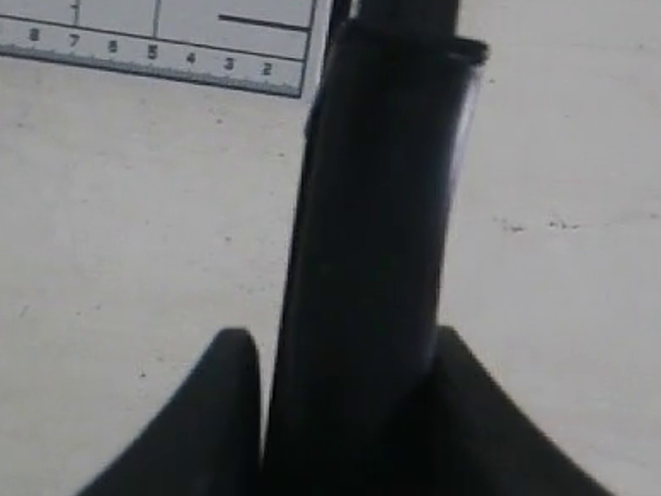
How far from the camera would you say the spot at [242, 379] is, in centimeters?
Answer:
10.2 centimeters
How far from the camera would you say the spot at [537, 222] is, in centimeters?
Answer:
27.1 centimeters
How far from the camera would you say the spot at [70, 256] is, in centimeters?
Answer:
27.4 centimeters
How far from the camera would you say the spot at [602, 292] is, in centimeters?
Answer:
27.8 centimeters
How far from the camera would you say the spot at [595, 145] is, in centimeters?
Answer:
26.3 centimeters
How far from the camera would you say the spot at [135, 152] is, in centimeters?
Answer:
26.4 centimeters
